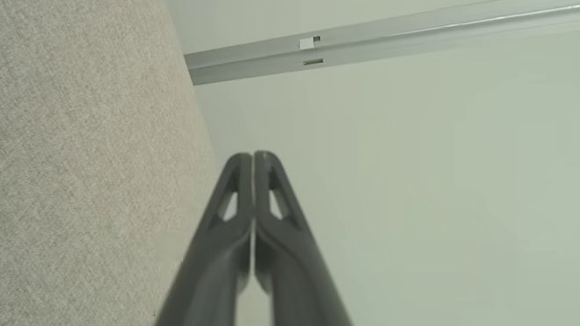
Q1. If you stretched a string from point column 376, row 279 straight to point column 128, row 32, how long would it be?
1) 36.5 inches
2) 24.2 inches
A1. 1

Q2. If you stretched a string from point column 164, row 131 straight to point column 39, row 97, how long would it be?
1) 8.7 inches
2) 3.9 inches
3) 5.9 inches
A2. 3

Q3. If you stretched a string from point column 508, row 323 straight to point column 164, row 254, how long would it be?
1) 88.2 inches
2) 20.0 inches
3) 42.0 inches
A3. 3

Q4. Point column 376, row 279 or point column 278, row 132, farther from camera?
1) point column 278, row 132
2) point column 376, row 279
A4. 2

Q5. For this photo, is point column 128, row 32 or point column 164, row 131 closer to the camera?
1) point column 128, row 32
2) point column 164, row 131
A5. 1

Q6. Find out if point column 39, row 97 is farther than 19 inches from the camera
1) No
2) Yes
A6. 1

